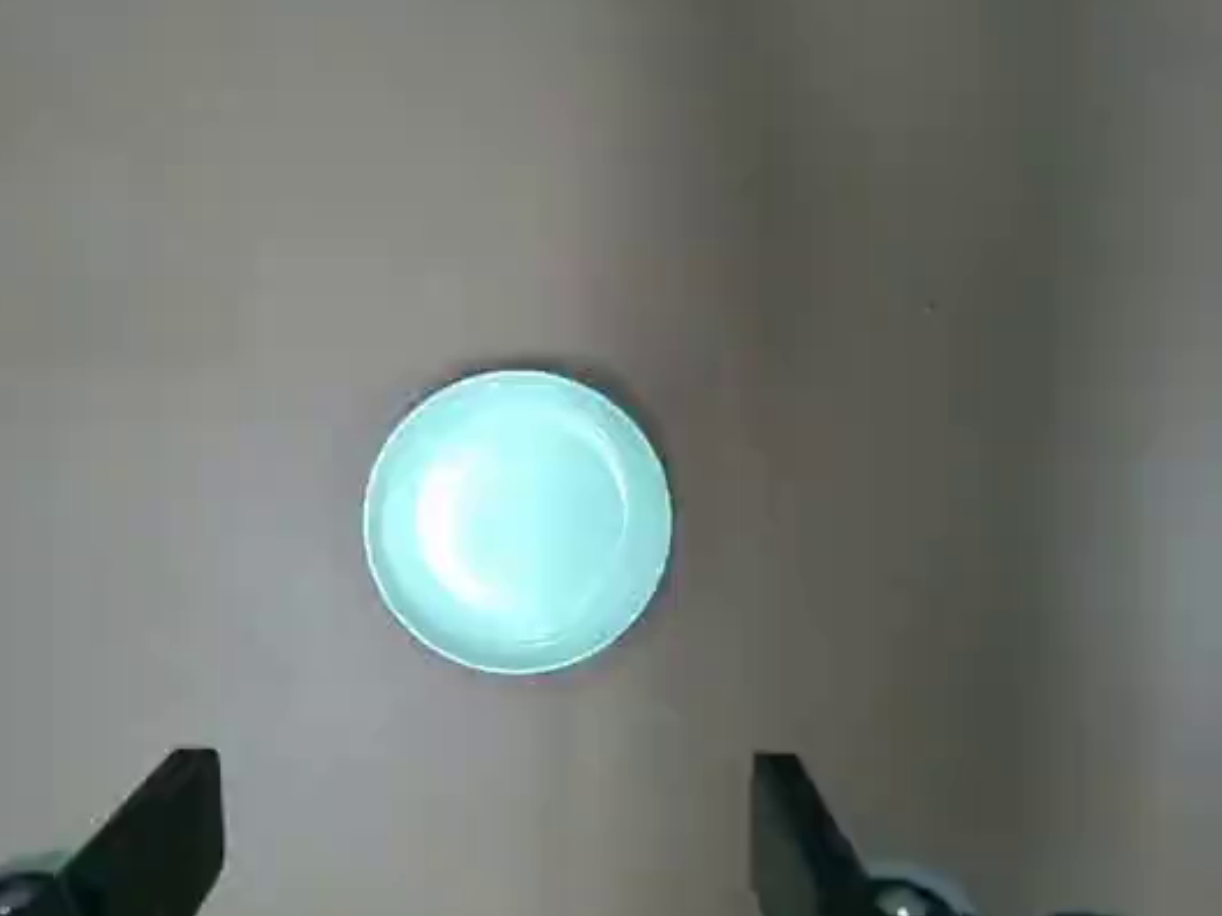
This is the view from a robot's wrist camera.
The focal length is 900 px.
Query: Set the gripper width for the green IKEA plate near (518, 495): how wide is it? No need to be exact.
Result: About 8 inches.
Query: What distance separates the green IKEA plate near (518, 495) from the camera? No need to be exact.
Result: Maybe 24 inches.
